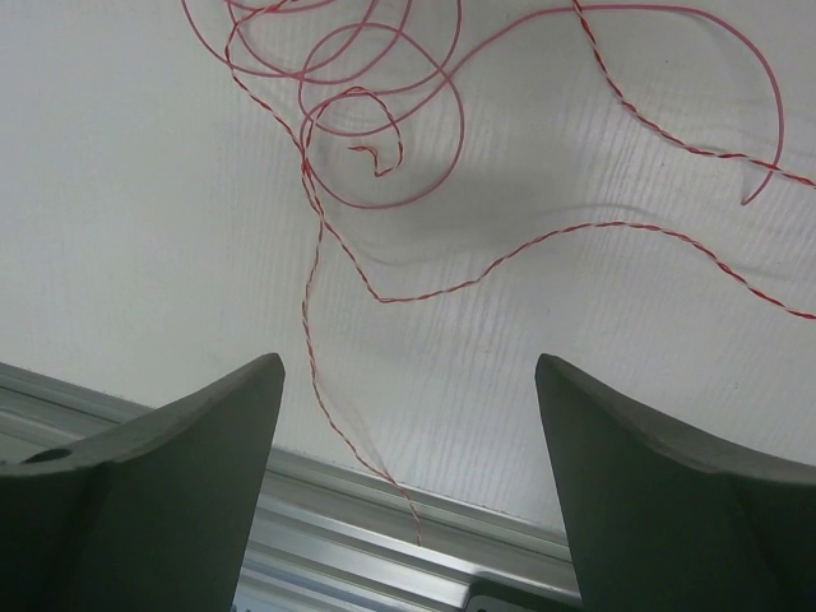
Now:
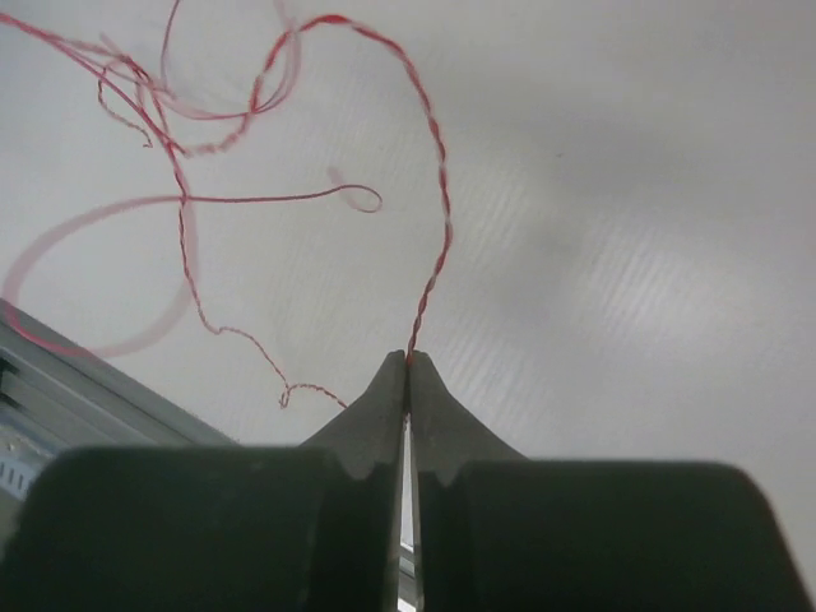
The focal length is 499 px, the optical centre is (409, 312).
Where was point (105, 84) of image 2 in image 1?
out of view
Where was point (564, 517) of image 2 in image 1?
on the gripper
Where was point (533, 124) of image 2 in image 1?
out of view
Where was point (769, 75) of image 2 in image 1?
out of view
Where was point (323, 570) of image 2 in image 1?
on the gripper
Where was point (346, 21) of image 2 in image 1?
out of view
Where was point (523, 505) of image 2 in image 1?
on the gripper
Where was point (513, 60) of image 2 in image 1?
out of view
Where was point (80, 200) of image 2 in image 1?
out of view
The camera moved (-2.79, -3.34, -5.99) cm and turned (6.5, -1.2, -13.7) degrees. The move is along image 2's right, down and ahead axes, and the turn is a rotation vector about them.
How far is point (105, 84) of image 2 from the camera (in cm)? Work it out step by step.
Match in image 1: out of view, so can't triangulate
Depth ≈ 32.7 cm
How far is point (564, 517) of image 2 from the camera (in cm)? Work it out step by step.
Match in image 1: it moves with the camera, so can't triangulate
Depth ≈ 3.1 cm
